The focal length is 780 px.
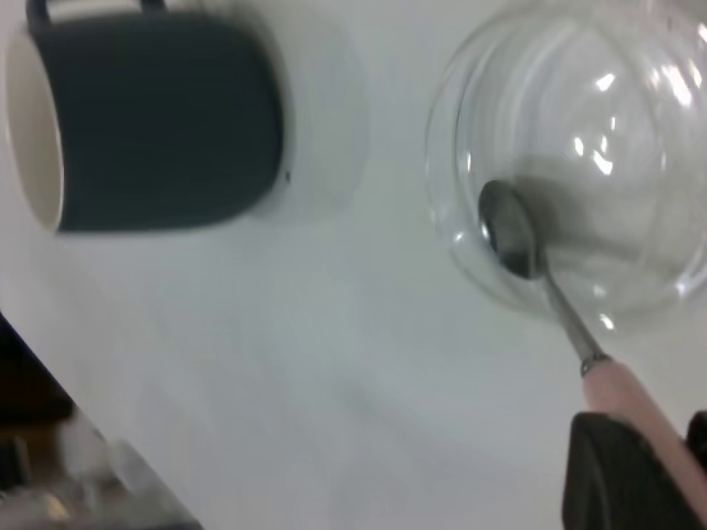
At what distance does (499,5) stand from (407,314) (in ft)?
0.360

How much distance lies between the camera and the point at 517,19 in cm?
20.6

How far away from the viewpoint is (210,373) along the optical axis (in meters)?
0.429

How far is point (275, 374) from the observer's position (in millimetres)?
365

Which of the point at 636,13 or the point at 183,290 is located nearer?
the point at 636,13

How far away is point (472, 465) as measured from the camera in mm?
261

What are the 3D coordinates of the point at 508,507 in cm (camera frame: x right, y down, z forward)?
(4.9, 7.8, 25.1)

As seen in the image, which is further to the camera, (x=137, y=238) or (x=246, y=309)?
(x=137, y=238)

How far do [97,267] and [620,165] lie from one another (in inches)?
17.51

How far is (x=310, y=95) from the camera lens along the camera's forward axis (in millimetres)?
294

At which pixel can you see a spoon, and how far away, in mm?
[512, 233], 214 mm

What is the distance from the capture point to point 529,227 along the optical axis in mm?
208

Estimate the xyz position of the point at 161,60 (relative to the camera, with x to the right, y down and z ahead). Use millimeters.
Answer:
(-69, -74, 280)

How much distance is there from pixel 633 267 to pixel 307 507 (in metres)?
0.225

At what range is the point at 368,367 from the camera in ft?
0.984

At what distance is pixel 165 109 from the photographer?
27.7 centimetres

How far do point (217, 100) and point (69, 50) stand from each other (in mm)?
53

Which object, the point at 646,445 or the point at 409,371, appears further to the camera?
the point at 409,371
